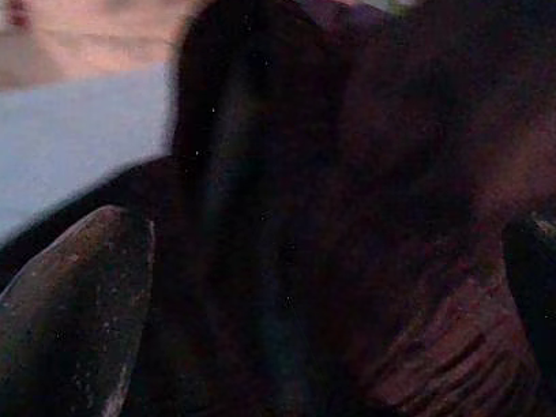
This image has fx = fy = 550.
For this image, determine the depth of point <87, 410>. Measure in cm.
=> Approximately 7.1cm
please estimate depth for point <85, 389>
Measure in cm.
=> Approximately 7.2cm
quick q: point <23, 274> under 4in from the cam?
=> Yes
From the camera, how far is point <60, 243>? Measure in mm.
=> Approximately 83mm
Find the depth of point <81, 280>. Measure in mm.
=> Approximately 71mm
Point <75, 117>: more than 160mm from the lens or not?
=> Yes
